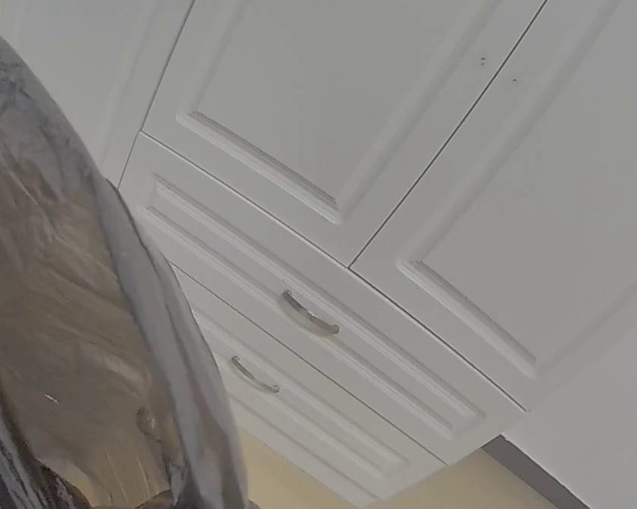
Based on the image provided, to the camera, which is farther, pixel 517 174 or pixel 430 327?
pixel 430 327

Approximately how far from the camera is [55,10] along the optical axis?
52.5 centimetres

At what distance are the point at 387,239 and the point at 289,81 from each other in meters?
0.26

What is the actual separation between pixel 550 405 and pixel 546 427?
9.6 centimetres

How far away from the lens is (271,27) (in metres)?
0.50

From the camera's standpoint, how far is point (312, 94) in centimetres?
52.8

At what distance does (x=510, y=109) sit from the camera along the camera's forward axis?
0.49 meters

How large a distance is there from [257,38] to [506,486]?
60.37 inches

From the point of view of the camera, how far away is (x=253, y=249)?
62.4 cm

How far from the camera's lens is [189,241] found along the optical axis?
64.3 cm

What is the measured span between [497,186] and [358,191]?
18.5 centimetres

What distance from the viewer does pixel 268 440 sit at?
780 mm

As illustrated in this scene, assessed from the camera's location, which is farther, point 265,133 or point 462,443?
point 462,443

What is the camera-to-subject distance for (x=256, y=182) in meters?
0.59

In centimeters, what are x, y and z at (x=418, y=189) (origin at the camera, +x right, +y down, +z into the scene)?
(13.7, -8.7, 54.9)

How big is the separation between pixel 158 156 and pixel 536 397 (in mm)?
728

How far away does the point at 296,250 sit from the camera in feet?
2.01

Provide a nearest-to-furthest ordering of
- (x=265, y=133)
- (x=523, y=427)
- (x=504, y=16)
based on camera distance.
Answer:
1. (x=504, y=16)
2. (x=265, y=133)
3. (x=523, y=427)

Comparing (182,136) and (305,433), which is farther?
(305,433)

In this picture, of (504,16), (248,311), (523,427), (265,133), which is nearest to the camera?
(504,16)

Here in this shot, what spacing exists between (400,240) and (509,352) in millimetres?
248

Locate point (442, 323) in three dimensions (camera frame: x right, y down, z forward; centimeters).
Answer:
(19.1, 10.2, 60.8)

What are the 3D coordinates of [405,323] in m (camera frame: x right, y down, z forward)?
(0.137, 0.104, 0.617)
